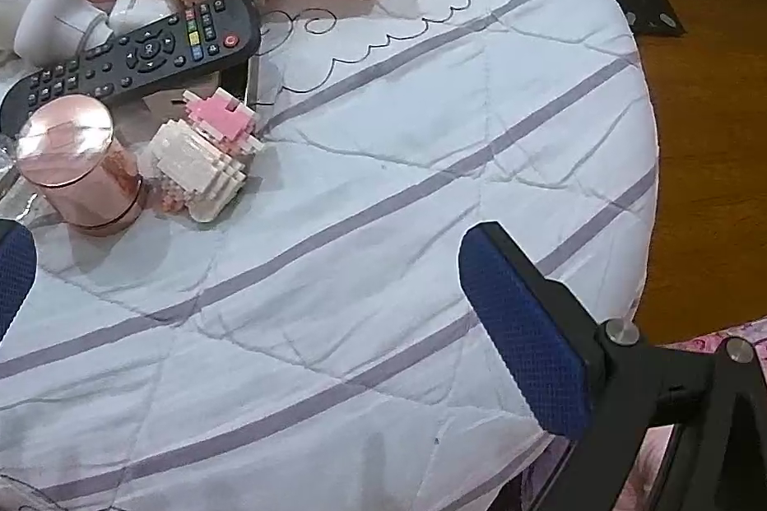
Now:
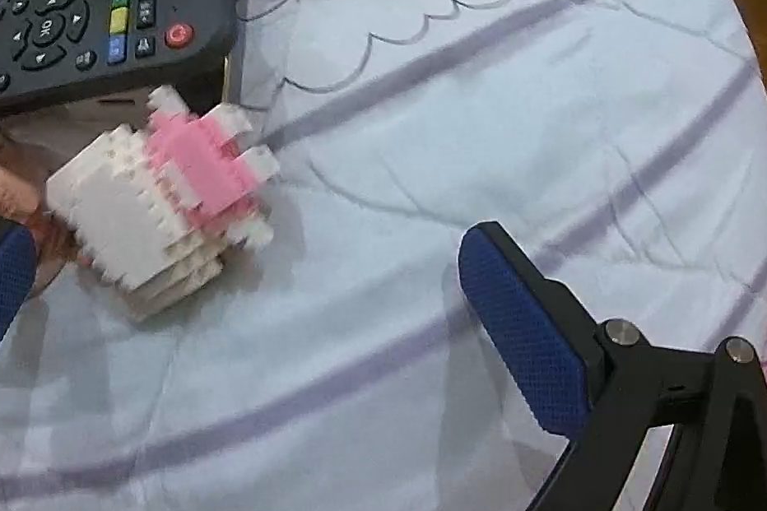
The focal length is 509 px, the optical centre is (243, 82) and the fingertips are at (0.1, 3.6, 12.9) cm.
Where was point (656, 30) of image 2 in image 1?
[536, 42]
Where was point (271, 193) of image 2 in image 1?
[274, 147]
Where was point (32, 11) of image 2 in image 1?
[134, 41]
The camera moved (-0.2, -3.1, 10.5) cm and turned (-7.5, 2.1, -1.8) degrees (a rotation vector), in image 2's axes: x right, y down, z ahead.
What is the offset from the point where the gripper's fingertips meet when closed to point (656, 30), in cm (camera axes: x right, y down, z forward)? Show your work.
Match in image 1: (536, 42)
Lens distortion: too large to triangulate
Depth ≈ 14.5 cm
Right of the camera ≈ 15.6 cm
Down from the camera ≈ -2.0 cm
Offset = (right, down, depth) − fingertips = (15.6, -2.0, 14.5) − (0.1, 3.6, 12.9) = (15.5, -5.6, 1.6) cm
If I closed now, would that point be between the fingertips? no
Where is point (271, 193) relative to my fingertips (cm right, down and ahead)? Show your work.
Match in image 1: (274, 147)
Lens distortion: small
With the camera's turn undone = (274, 147) rotated by (7.5, -2.1, 1.8) degrees = (254, 81)
Shift in y = 81 − 193 = -112 px
Pixels from centre = 81 − 82 = -1 px
Depth = (focal length × move down − pixels from centre × move ahead) ÷ shift = (509 × (-3.1) − (-1) × 10.5) ÷ (-112) = (-1577.9 − (-10.5)) ÷ (-112) = -1567.4 ÷ (-112) = 14.0 cm
Right of the camera = (x − centre x) × depth ÷ focal length = (271 − 243) × 14.0 ÷ 509 = 0.8 cm
Down from the camera = (y − centre y) × depth ÷ focal length = (193 − 82) × 14.0 ÷ 509 = 3.1 cm
Offset = (right, down, depth) − fingertips = (0.8, 3.1, 14.0) − (0.1, 3.6, 12.9) = (0.7, -0.5, 1.1) cm
If I closed now, would that point be between the fingertips? maybe
